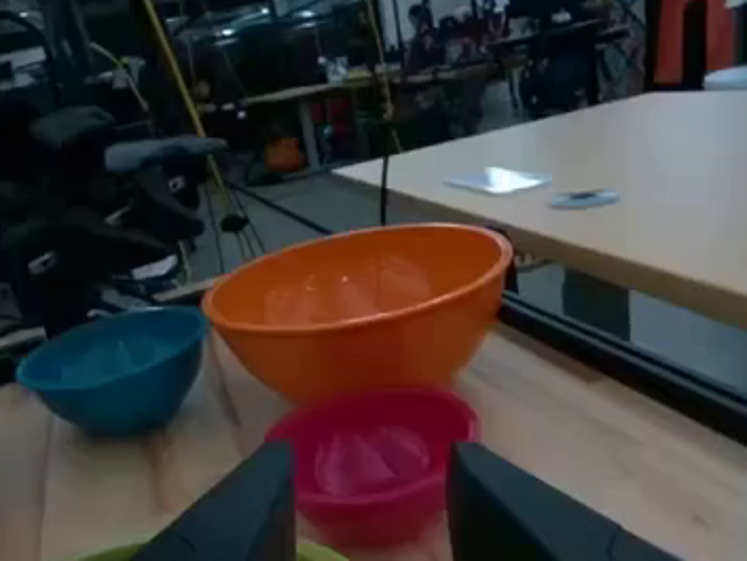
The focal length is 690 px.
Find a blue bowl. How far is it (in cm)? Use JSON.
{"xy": [121, 384], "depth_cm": 49.3}
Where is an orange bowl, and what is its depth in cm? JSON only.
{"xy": [352, 284], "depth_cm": 58.1}
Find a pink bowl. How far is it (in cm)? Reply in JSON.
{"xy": [371, 441], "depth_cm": 40.6}
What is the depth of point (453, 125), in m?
3.966
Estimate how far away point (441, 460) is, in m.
0.375
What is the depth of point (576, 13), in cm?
363.2
